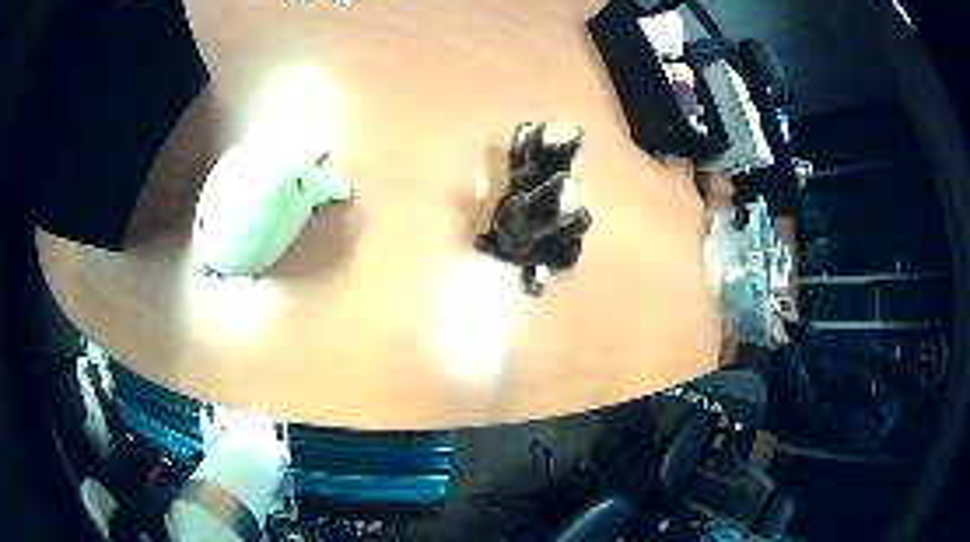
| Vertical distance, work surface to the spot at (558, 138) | 13 centimetres |
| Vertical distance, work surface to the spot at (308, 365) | 0 centimetres |
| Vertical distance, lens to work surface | 31 centimetres |
